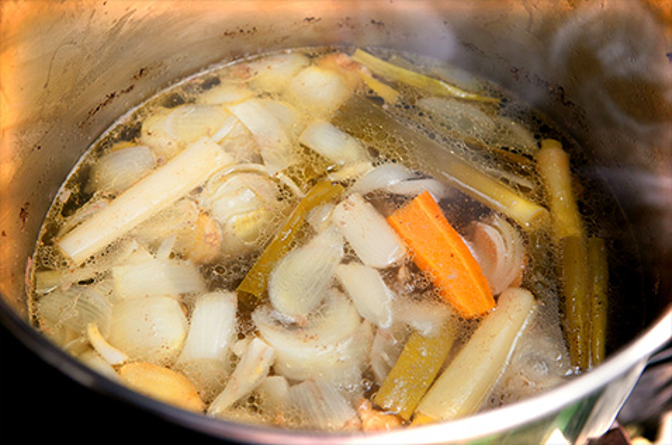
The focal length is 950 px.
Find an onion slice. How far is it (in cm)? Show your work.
Pixel: (315, 341)
Edge pixels: (266, 340), (366, 336)
Size in the image = sqrt((366 - 266)^2 + (340 - 336)^2) = 100 px
Physical size ≈ 3.8 cm
Depth = focal length * physical size / size in the image = 950 * 3.8 / 100 = 36.1 cm
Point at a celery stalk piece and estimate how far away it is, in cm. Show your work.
Pixel: (437, 162)
Edge pixels: (339, 108), (544, 223)
Size in the image = sqrt((544 - 339)^2 + (223 - 108)^2) = 235 px
Physical size ≈ 10.5 cm
Depth = focal length * physical size / size in the image = 950 * 10.5 / 235 = 42.4 cm
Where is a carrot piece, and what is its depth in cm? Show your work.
Pixel: (443, 256)
Edge pixels: (406, 204), (484, 313)
Size in the image = sqrt((484 - 406)^2 + (313 - 204)^2) = 134 px
Physical size ≈ 5.4 cm
Depth = focal length * physical size / size in the image = 950 * 5.4 / 134 = 38.3 cm
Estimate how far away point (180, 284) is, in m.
0.378
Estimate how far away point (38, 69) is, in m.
0.392
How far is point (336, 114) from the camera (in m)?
0.439
